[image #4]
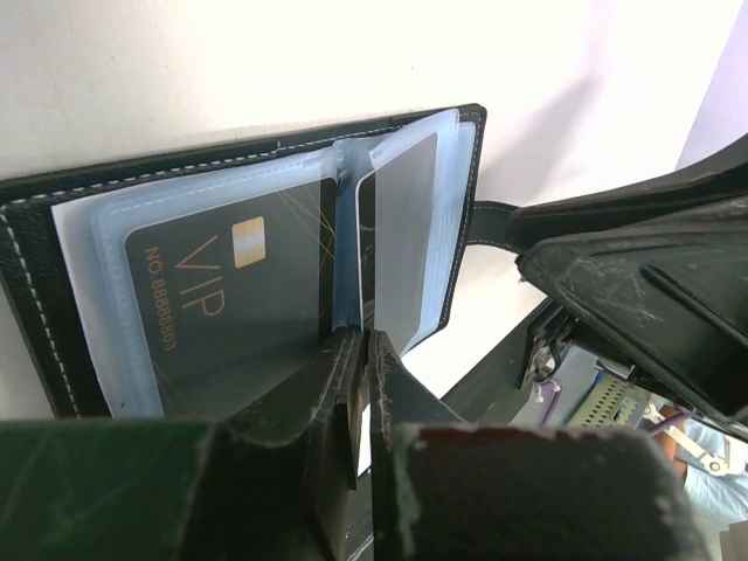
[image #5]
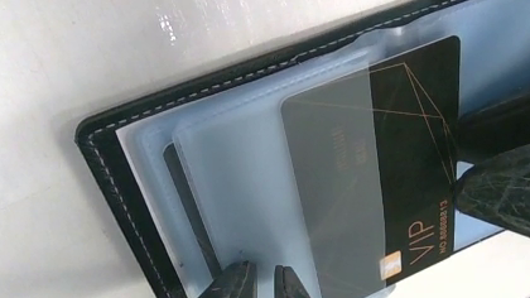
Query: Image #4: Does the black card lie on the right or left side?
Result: left
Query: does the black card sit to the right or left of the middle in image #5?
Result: right
